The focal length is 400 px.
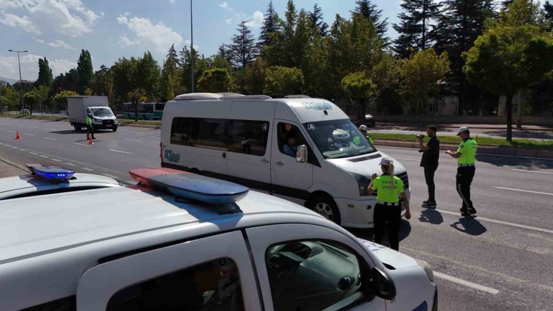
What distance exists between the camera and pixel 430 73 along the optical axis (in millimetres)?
37844

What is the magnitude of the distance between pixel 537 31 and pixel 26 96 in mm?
74723

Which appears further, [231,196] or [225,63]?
[225,63]

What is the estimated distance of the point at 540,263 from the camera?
18.6ft

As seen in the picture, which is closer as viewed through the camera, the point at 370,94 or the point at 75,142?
the point at 75,142

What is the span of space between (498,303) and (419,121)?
44329 mm

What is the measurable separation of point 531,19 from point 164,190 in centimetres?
3325

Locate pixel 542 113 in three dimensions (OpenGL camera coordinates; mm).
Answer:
(26139, 4130, -39094)

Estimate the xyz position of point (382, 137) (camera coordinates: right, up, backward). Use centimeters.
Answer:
(626, 104, -2355)

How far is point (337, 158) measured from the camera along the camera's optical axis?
23.0ft

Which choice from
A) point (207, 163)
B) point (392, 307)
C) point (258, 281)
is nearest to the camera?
point (258, 281)

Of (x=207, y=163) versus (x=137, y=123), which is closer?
(x=207, y=163)

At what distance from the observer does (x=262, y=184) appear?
7.88 meters

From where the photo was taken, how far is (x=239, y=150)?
8.36m

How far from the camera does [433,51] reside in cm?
3872

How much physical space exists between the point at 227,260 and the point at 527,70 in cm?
1945

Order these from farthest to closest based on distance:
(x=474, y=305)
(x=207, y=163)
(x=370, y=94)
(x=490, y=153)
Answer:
(x=370, y=94)
(x=490, y=153)
(x=207, y=163)
(x=474, y=305)

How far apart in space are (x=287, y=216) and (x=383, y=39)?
53.1 metres

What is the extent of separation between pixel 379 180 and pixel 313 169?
161 cm

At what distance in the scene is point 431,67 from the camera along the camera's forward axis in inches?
1489

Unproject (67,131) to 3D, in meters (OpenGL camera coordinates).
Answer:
(-17.25, 1.96, -32.94)

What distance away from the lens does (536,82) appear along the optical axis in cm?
1766

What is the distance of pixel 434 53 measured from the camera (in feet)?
127
